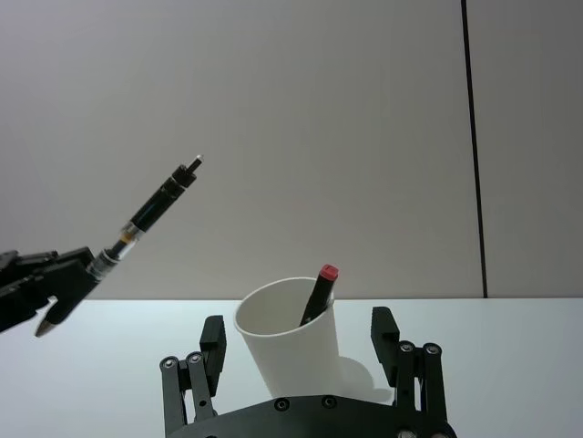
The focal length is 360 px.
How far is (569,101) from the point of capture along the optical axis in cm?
32.6

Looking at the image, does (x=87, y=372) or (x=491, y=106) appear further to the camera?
(x=87, y=372)

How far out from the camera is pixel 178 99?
1.539 feet

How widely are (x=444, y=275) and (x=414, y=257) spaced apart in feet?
0.136

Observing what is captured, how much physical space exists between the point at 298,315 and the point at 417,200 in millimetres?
191

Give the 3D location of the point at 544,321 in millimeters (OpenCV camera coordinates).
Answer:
(267, 107, 372)

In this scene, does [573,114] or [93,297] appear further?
[93,297]

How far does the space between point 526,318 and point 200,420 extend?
385mm

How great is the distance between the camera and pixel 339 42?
0.375m

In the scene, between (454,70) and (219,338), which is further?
(454,70)

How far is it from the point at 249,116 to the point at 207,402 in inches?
14.60

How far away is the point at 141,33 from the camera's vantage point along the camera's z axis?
451mm

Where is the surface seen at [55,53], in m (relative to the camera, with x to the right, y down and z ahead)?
(-0.336, -0.238, 0.509)

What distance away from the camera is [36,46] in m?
0.515

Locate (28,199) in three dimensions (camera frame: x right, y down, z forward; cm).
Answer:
(-48.7, -3.7, 66.4)

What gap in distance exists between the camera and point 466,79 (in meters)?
0.348

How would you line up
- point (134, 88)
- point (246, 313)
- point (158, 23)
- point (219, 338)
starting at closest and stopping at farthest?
point (219, 338) → point (246, 313) → point (158, 23) → point (134, 88)

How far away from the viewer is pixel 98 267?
20.8 cm

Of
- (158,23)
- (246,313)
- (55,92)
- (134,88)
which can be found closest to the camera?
(246,313)

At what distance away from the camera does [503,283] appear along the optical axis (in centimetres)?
41.6

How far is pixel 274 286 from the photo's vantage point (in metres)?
0.349

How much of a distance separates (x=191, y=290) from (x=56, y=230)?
0.301 metres

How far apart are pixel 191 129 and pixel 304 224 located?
198mm
